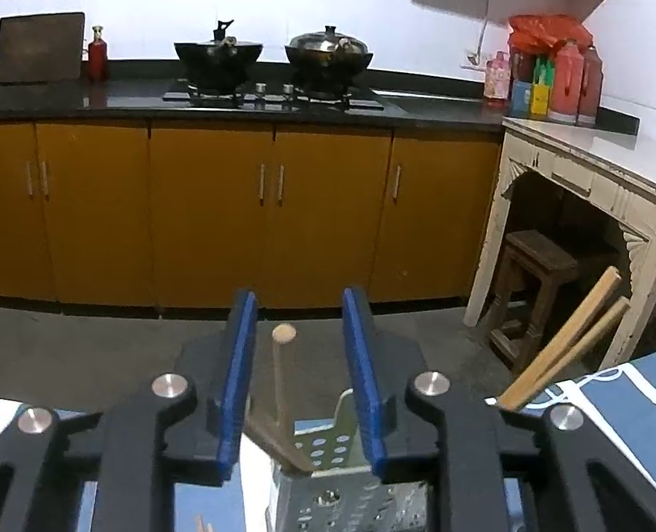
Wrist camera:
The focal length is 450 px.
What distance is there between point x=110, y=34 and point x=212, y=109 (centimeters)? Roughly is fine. 77 cm.
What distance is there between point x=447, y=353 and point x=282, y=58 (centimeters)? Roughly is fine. 132 cm.
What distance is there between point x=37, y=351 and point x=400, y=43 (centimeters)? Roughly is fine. 188 cm.
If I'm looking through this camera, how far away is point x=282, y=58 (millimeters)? 1688 mm.
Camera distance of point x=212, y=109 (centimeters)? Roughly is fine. 121 cm.
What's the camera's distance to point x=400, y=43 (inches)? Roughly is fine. 69 in.
